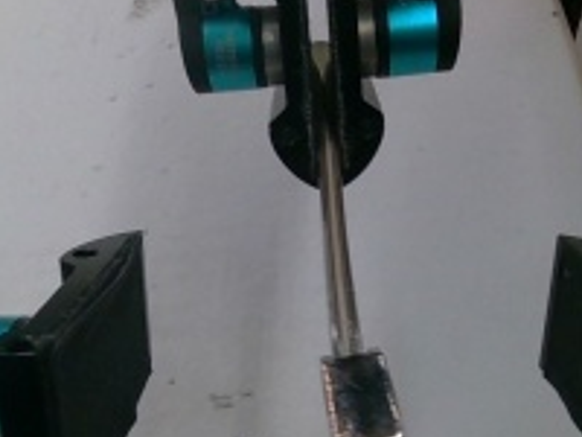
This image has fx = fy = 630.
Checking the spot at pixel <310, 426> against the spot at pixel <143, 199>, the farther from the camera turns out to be the spot at pixel <143, 199>.
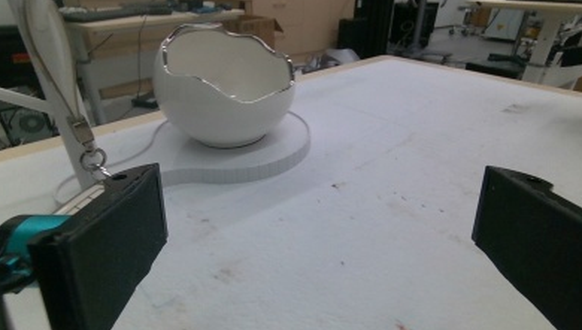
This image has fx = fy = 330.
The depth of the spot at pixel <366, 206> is 26.5 cm.
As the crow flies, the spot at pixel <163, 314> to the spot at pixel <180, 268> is 3.3 cm.
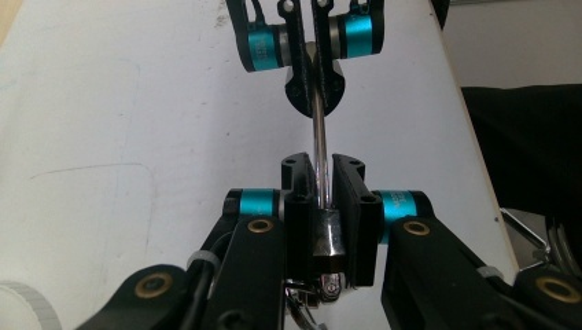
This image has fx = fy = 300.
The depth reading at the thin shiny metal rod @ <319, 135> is 10.4 cm.
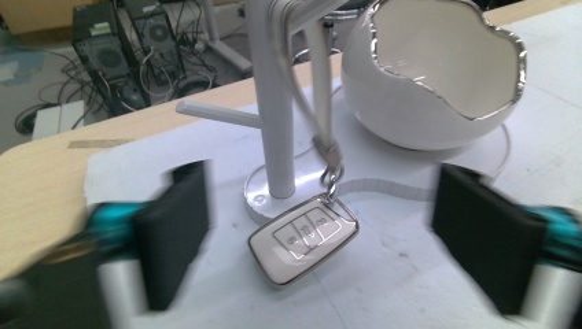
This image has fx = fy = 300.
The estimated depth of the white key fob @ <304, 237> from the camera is 19.0 cm.
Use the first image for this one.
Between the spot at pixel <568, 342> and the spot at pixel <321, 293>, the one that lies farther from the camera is the spot at pixel <321, 293>.
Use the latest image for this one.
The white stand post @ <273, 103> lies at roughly 15.9 cm from the camera.
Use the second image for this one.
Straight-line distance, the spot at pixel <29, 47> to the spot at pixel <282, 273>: 21.1 cm.
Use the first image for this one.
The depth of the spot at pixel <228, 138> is 29.7 cm.
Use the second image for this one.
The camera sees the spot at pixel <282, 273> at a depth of 20.5 cm.
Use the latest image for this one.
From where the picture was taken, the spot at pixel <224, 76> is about 158.5 cm away.
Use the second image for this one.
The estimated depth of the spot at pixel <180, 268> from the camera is 20.8 cm.
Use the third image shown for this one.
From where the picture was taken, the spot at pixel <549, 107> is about 31.2 cm away.
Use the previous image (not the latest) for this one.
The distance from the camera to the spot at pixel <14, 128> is 31.0 cm.
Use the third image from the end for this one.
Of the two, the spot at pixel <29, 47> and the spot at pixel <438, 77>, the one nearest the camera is the spot at pixel <29, 47>.
